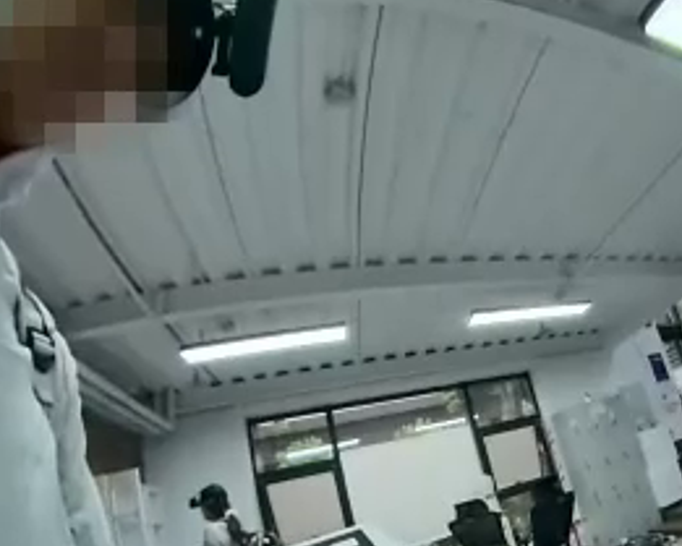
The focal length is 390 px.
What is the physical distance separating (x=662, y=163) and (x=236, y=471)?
5056mm

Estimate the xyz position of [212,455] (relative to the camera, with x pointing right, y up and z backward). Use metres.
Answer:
(-1.570, -1.928, -4.521)

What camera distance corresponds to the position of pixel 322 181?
2.500 metres

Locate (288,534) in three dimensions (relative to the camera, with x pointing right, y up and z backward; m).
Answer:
(-0.830, -2.844, -4.193)

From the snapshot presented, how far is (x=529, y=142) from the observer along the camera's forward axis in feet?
7.249

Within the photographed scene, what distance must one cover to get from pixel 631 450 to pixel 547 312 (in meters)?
2.302

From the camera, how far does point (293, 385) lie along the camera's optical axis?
4863mm

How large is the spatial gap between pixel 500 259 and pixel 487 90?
1.647 metres

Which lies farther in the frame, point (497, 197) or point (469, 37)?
point (497, 197)

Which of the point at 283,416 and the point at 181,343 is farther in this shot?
the point at 283,416

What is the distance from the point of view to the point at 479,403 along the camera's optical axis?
4.677 m

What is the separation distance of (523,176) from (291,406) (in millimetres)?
3790

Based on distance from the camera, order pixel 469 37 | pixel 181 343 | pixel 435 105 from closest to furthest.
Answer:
pixel 469 37 → pixel 435 105 → pixel 181 343

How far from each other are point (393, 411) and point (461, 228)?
2806 millimetres

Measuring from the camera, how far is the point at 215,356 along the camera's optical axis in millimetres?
3350

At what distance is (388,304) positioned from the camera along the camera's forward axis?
12.290ft

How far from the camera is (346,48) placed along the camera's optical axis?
182.2 centimetres

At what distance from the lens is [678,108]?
71.71 inches

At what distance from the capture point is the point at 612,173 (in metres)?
2.344

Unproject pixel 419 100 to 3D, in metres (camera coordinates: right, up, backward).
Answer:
(0.333, 0.875, -2.043)

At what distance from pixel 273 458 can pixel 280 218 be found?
3.135m

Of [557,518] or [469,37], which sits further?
[557,518]

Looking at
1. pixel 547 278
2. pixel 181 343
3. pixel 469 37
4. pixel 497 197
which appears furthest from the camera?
pixel 181 343
